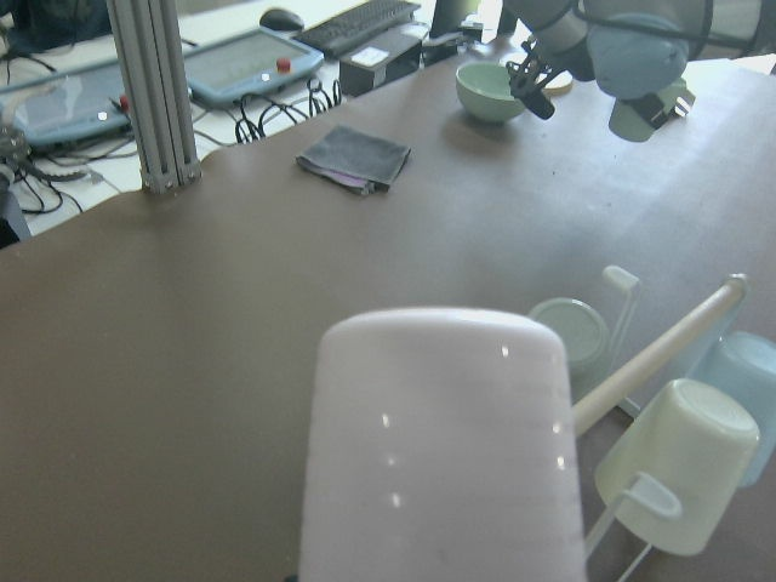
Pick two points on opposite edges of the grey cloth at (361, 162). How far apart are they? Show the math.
Real size ≈ 13.0 cm
Edge pixels: (311, 145), (396, 174)
Size in the image = √((396 - 311)² + (174 - 145)²) = 90 px
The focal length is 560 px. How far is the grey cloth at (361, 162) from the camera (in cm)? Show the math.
Distance = focal length · real size / size in the image = 560 · 13.0 / 90 = 80.9 cm
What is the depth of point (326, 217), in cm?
70.0
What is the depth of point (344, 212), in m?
0.711
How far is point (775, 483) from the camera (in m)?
0.490
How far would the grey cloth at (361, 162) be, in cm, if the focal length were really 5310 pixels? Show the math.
Distance = focal length · real size / size in the image = 5310 · 13.0 / 90 = 767.0 cm
